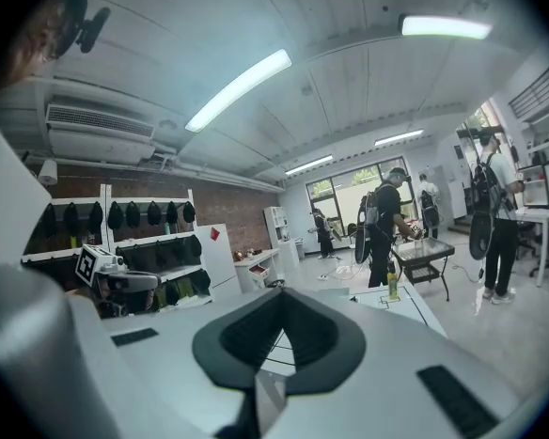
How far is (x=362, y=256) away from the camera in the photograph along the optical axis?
139.6 cm

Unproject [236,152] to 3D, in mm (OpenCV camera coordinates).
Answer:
(-776, -1339, 2669)

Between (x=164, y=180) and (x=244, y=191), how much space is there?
198.1 cm

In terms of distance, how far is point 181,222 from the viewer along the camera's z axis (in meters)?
2.014

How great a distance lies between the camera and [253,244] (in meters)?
3.515

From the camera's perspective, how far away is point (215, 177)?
2.607 m

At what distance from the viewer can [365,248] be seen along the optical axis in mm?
1378

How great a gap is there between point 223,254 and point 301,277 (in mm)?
1816

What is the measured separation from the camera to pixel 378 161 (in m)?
3.651

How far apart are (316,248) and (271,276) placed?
2129 mm

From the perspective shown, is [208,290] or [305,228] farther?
[305,228]

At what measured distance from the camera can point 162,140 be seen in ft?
5.384

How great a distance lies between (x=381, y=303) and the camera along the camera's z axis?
54.2 centimetres

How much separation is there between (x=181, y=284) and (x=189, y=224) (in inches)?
30.47

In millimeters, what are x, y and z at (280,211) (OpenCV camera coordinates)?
(193, -241, 4510)

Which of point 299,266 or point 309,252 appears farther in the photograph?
point 309,252

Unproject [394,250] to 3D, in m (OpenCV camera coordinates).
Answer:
(1.440, 0.379, 1.365)

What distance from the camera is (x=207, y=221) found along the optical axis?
2565mm

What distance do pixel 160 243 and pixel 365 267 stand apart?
3407 millimetres

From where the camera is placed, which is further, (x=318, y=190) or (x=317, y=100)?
(x=318, y=190)

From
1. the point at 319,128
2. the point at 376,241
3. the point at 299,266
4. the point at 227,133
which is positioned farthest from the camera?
the point at 299,266

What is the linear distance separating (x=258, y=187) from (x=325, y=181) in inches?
91.89

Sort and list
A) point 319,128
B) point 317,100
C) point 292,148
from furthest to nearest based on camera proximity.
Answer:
point 292,148
point 319,128
point 317,100
